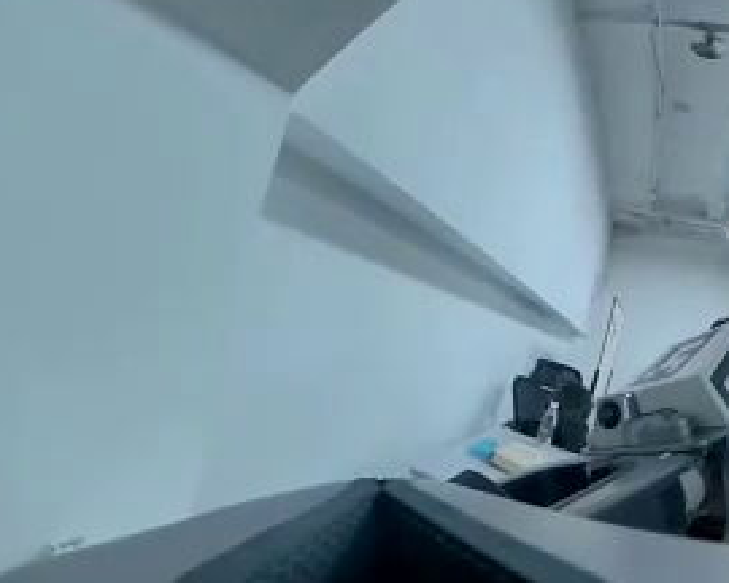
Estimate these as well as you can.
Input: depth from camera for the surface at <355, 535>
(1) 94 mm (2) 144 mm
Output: (1)
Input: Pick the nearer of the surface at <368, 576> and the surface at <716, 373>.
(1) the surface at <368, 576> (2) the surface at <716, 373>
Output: (1)
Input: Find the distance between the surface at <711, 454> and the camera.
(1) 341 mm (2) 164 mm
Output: (2)
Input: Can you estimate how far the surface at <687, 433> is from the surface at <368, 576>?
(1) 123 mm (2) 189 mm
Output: (2)
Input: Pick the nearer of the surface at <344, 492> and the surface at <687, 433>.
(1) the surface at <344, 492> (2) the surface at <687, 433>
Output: (1)
